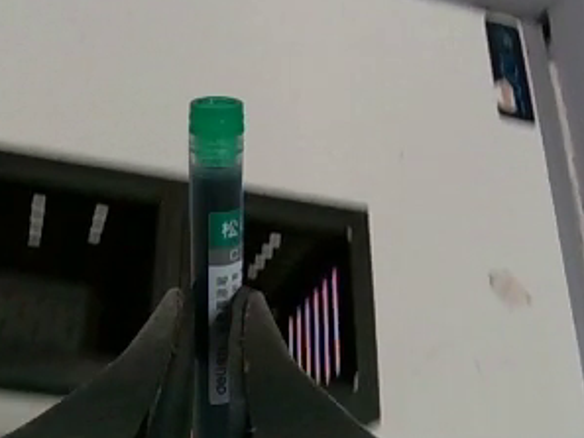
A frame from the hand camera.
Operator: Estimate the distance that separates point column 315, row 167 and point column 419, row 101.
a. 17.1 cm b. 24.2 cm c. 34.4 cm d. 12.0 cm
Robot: d. 12.0 cm
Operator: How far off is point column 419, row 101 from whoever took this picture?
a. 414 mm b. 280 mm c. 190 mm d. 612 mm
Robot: d. 612 mm
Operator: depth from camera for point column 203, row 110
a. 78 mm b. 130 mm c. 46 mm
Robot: b. 130 mm
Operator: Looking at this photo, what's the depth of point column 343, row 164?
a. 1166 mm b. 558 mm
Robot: b. 558 mm
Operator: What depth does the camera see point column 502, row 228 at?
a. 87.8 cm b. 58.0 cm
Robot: b. 58.0 cm
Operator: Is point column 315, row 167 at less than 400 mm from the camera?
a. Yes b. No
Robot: b. No
